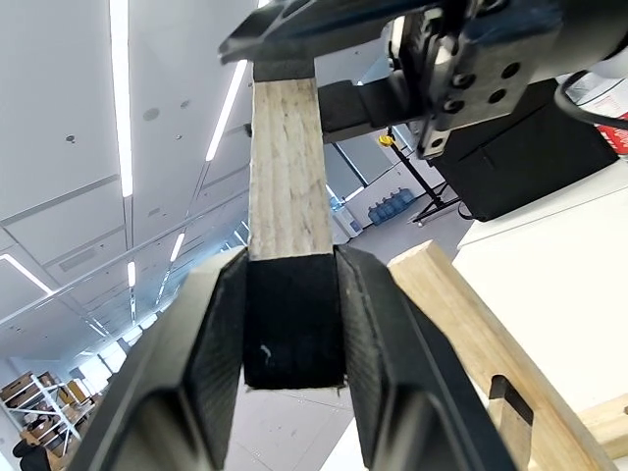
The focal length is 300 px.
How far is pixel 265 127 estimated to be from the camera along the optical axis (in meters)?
0.12

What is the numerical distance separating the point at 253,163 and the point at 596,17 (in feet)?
0.54

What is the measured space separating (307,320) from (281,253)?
2.2 centimetres

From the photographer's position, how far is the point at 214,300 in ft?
0.21

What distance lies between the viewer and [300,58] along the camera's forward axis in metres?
0.13

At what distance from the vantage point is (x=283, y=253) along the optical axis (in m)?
0.09

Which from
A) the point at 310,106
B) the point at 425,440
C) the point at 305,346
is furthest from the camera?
the point at 310,106

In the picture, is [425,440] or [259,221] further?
[259,221]

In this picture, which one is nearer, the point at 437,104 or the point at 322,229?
the point at 322,229

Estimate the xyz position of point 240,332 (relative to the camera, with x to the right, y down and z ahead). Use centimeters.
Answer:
(-2.0, 2.4, 8.4)

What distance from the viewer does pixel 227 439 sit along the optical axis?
0.07 m

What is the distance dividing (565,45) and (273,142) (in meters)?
0.14

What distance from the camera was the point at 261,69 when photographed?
128mm

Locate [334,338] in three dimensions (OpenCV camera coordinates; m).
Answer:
(0.006, 0.026, 0.086)

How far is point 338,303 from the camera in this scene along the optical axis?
8.8 centimetres

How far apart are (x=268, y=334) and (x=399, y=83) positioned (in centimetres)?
14.6

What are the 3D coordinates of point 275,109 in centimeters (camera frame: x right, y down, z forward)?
(-1.6, -5.7, 12.3)

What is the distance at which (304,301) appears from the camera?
0.290ft

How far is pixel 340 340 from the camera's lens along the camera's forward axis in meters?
0.09

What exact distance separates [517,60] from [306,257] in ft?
0.38

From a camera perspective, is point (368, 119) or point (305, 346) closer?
point (305, 346)

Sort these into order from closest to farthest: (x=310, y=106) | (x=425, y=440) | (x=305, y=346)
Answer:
1. (x=425, y=440)
2. (x=305, y=346)
3. (x=310, y=106)

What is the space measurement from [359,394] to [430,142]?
137 millimetres
